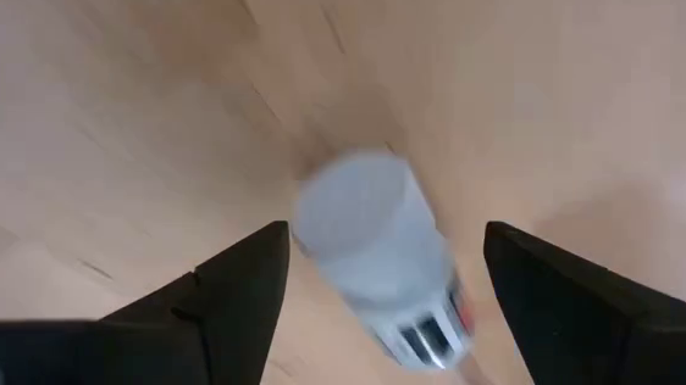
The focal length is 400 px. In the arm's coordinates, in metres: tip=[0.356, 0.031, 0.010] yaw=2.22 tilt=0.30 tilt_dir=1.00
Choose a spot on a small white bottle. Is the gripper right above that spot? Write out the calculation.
Small white bottle: at (376, 256)
Spot straight below the gripper: (391, 236)
Gap right in the picture ~ -0.005 m
Gap up in the picture ~ 0.003 m
Picture right, in the arm's axes = (cos(yaw), sin(yaw)) = (cos(2.22), sin(2.22)) = (-0.605, 0.797)
Picture up, in the arm's axes = (-sin(yaw), cos(yaw)) = (-0.797, -0.605)
Move = gap right * picture right + gap up * picture up = -0.005 * (-0.605, 0.797) + 0.003 * (-0.797, -0.605) = (0.001, -0.006) m
Goal = tip + move = (0.356, 0.031) + (0.001, -0.006) = (0.357, 0.025) m
Distance to move = sqrt(0.001**2 + (-0.006)**2) = 0.006 m
Lined up (within 0.02 m)? 0.006 < 0.02, so yes
